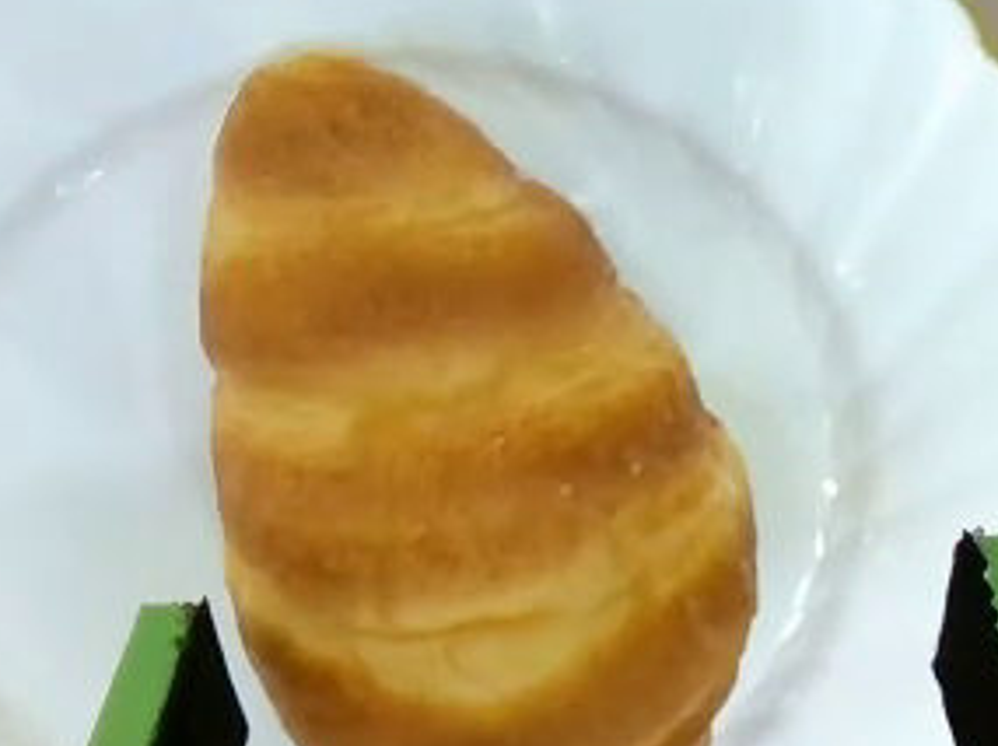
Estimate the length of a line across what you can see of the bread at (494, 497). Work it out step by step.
Actual size ≈ 6.3 cm
Opposite edges: (225, 531), (740, 467)
Size in the image = √((740 - 225)² + (531 - 467)²) = 519 px
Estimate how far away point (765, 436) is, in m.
0.174
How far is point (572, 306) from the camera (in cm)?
14.2
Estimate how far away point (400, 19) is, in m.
0.147
